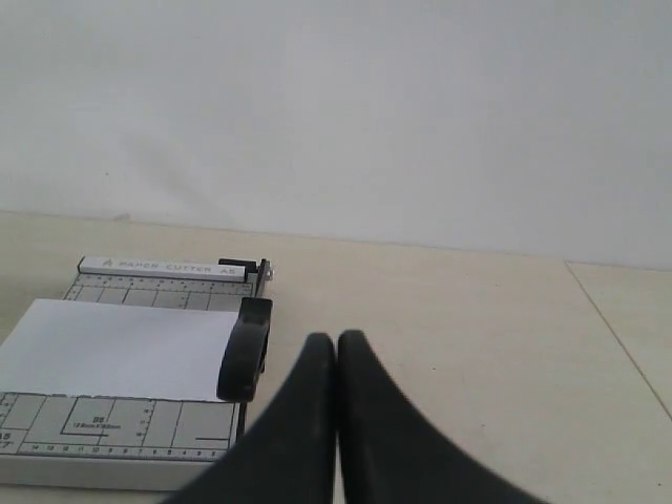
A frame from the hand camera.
Operator: Has the handle got more than 19 cm of space between it and the camera? Yes or no?
Robot: yes
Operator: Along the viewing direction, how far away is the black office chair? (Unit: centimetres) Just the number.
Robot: no black office chair in this image
